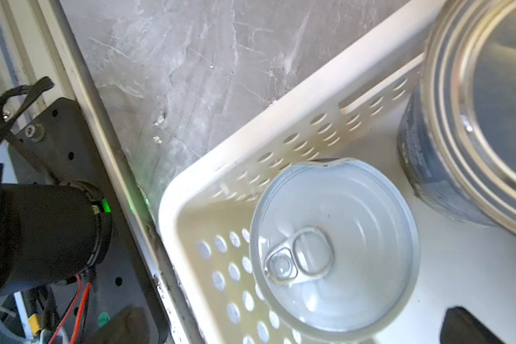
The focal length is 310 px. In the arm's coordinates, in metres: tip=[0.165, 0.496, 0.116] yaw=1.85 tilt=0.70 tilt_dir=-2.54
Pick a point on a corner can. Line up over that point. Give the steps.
Corner can: at (334, 250)
Spot straight below the gripper: (315, 288)
Offset right in the picture: about 0.009 m
Offset up in the picture: about 0.015 m
Picture right, in the arm's axes = (cos(yaw), sin(yaw)) = (cos(1.85), sin(1.85)) = (-0.276, 0.961)
Picture up, in the arm's axes = (-sin(yaw), cos(yaw)) = (-0.961, -0.276)
Move = offset right * picture right + offset up * picture up = 0.009 * (-0.276, 0.961) + 0.015 * (-0.961, -0.276) = (-0.017, 0.005) m
Target = tip + move = (0.165, 0.496) + (-0.017, 0.005) = (0.148, 0.501) m
Length of the move = sqrt((-0.017)^2 + 0.005^2) = 0.018 m
Lined up already (within 0.02 m)? 0.018 < 0.02, so yes
